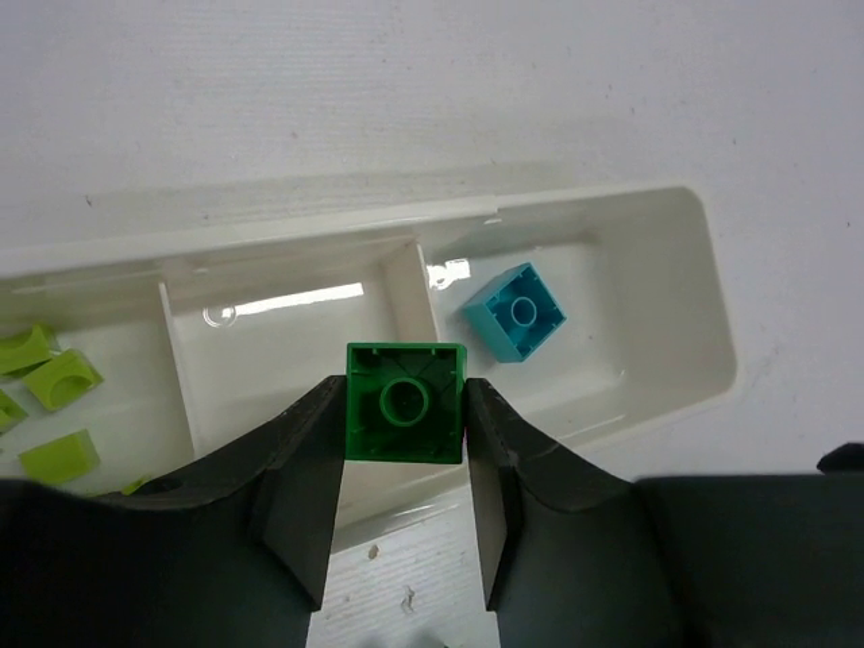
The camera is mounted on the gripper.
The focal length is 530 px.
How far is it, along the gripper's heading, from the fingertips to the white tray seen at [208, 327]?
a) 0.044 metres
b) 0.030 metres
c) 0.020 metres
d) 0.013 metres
a)
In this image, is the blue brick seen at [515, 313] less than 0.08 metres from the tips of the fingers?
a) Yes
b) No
b)
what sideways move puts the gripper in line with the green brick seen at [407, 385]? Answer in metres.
Left 0.002 metres.
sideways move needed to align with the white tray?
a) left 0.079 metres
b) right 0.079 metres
a)
